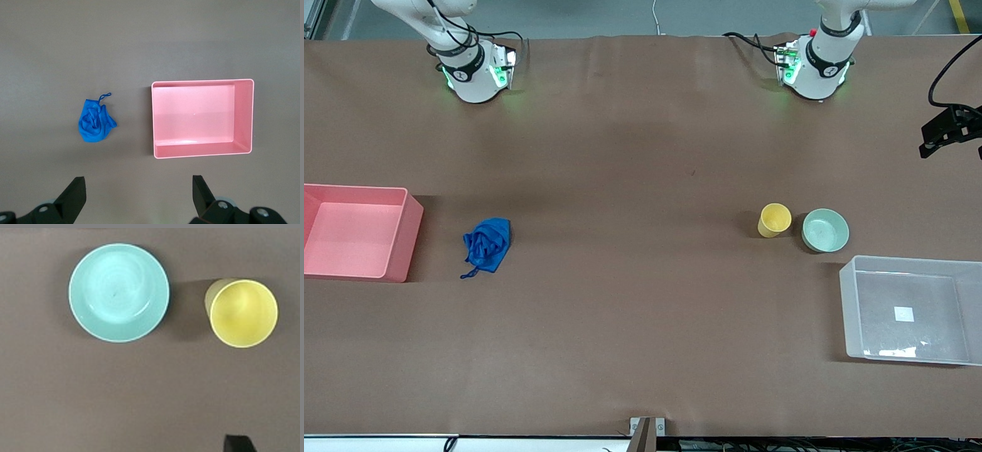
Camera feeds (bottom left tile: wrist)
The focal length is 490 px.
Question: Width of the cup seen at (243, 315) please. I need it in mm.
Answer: Around 82 millimeters, I'd say.

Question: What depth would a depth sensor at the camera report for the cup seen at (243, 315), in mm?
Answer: The camera is 580 millimeters from the cup seen at (243, 315).

